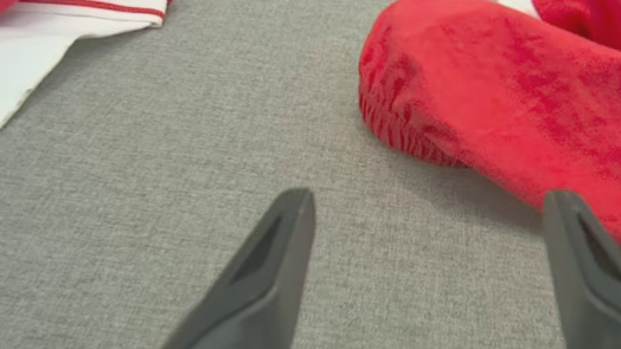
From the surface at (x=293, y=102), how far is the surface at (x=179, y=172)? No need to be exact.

6 cm

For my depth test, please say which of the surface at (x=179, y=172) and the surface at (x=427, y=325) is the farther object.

the surface at (x=179, y=172)

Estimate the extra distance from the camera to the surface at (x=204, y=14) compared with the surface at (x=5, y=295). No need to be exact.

12 cm

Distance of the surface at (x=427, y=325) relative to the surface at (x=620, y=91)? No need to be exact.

10 cm

